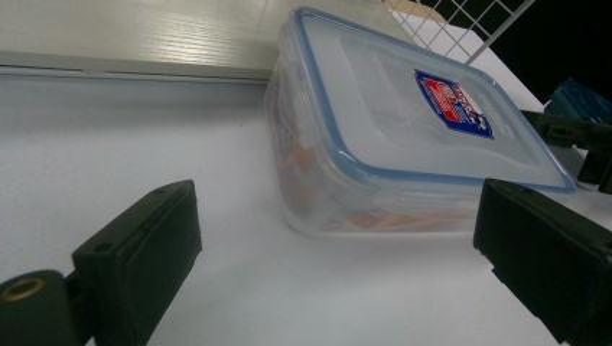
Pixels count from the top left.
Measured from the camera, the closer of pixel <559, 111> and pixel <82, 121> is pixel <82, 121>.
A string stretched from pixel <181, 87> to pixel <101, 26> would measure 2 inches.
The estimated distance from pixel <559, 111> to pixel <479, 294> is 11 inches.
